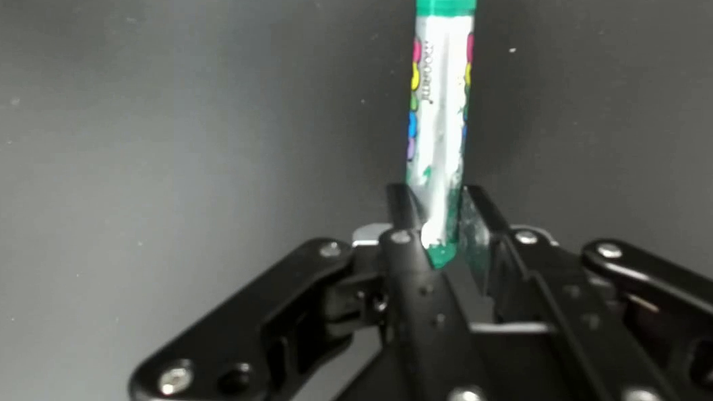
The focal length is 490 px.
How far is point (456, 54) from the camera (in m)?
0.149
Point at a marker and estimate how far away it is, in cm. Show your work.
Position in the image: (444, 71)
Edge pixels: (410, 88), (469, 92)
Apparent size = √((469 - 410)² + (92 - 88)²) = 59 px
Physical size ≈ 1.8 cm
Distance from the camera = focal length × physical size / apparent size = 490 × 1.8 / 59 = 14.9 cm
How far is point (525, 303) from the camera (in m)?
0.108
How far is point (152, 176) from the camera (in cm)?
18.7
